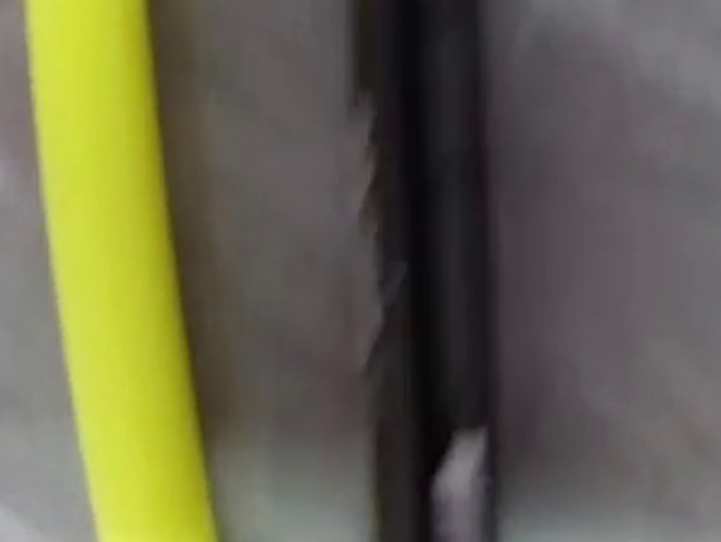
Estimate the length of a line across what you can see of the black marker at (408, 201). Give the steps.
Physical size ≈ 1.3 cm
Edges: (363, 203), (489, 200)
Size in the image = √((489 - 363)² + (203 - 200)²) = 126 px
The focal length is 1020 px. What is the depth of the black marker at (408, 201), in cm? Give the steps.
Distance from the camera = focal length · physical size / size in the image = 1020 · 1.3 / 126 = 10.5 cm
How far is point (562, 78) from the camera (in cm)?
11.5
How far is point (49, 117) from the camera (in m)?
0.114
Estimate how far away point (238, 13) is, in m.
0.121
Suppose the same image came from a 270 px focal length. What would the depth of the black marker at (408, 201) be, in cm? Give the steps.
Distance from the camera = focal length · physical size / size in the image = 270 · 1.3 / 126 = 2.8 cm
